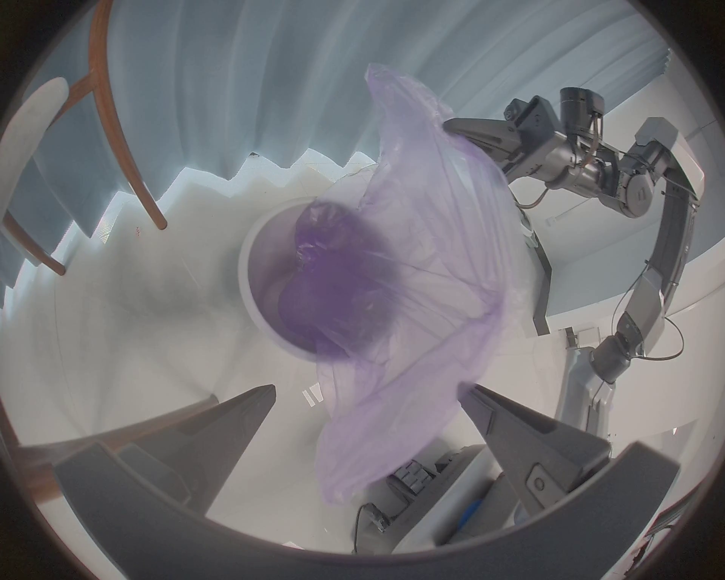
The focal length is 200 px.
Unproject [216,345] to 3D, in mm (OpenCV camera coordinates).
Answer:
(-294, 113, 332)

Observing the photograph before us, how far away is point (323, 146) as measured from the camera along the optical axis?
0.53 m

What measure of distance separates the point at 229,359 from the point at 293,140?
53.1 cm

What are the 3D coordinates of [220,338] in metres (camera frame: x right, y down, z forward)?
(-0.289, 0.100, 0.339)

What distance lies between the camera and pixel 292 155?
0.45 meters

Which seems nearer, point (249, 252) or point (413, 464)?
point (249, 252)

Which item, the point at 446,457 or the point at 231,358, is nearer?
the point at 231,358

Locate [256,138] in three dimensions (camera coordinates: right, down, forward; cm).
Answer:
(-27.8, -40.4, 39.7)

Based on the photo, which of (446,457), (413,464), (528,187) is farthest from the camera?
(528,187)

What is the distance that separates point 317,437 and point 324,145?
79.7 centimetres

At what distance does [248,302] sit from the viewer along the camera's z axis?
175 mm

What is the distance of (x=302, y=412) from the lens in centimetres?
36.2

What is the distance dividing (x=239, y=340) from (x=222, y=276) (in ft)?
0.48

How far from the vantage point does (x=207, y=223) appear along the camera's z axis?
38.5 cm

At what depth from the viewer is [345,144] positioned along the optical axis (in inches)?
20.32

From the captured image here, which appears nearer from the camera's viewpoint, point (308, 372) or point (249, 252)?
point (249, 252)

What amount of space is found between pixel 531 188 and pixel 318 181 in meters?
2.14

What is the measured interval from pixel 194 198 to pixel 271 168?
0.24m

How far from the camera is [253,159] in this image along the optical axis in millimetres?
485

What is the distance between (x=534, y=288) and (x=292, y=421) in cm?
178.7

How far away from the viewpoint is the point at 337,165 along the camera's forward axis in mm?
629

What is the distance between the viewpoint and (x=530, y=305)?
108.9cm

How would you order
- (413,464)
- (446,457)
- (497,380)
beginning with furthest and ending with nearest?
(497,380)
(446,457)
(413,464)
